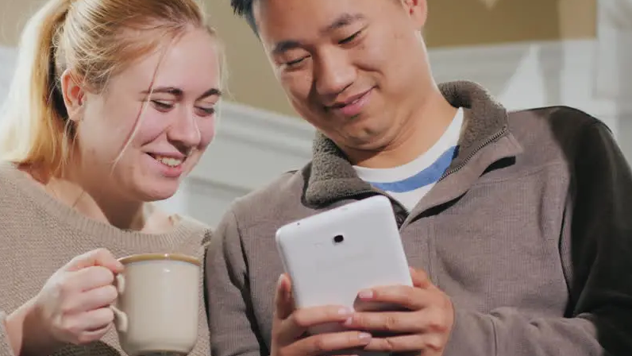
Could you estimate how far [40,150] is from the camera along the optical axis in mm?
1848

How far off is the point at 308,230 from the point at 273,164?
1299 millimetres

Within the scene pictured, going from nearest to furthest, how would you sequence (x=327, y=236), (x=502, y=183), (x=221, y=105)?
(x=327, y=236)
(x=502, y=183)
(x=221, y=105)

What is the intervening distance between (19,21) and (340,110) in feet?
3.70

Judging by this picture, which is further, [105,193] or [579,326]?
[105,193]

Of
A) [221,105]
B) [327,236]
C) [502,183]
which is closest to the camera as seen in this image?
[327,236]

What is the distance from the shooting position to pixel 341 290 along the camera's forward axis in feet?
4.54

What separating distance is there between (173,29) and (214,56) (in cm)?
8

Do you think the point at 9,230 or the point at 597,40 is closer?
the point at 9,230

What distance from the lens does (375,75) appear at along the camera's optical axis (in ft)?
5.63

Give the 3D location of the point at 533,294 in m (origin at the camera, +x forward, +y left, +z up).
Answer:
(1.61, -0.30, -0.16)

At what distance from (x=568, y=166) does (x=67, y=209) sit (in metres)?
0.75

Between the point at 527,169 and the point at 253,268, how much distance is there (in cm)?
43

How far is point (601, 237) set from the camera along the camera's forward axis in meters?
1.58

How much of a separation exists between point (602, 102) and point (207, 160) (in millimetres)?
907

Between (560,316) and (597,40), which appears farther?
(597,40)

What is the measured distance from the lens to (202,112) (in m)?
1.79

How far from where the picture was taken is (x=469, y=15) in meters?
2.79

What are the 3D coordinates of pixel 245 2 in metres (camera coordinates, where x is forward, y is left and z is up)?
(1.81, 0.11, 0.27)

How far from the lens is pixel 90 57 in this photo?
69.9 inches

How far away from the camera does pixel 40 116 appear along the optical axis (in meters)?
1.86

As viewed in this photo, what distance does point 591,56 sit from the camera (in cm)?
269

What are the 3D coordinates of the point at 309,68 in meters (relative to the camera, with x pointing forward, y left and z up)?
(1.72, 0.01, 0.16)
